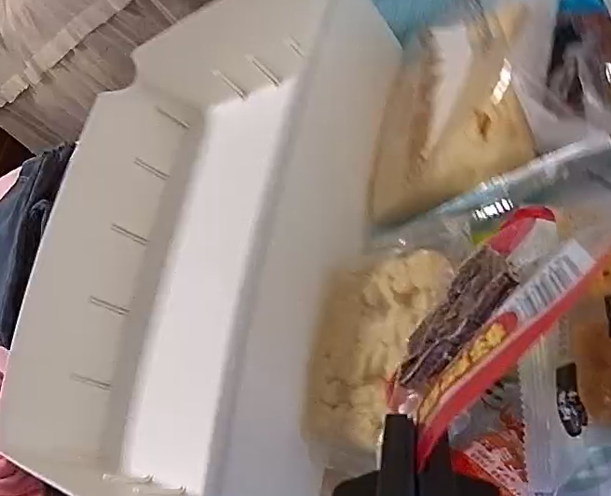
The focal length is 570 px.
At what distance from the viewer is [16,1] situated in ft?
4.929

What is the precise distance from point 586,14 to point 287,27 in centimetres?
20.2

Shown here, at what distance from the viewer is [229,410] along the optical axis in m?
0.205

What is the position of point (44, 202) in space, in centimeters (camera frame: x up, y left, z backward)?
(8.8, 48.8, -97.7)

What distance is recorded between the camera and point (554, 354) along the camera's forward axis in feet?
0.586

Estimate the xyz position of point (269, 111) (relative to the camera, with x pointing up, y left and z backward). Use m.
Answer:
(0.103, 0.029, -0.423)

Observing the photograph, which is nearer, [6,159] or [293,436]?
[293,436]

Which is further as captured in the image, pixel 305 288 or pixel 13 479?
pixel 13 479

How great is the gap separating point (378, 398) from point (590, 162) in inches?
4.99

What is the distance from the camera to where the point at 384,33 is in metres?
0.324

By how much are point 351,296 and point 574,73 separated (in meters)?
0.151

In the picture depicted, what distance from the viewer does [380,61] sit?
0.319 m

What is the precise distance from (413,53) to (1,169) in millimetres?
3395

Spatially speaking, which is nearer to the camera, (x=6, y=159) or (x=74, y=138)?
(x=74, y=138)

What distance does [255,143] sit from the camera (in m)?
0.417

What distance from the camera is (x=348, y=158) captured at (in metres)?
0.285

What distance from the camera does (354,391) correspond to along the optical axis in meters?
0.220

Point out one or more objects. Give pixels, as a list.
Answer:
- clear chocolate-bar wrapper [484, 318]
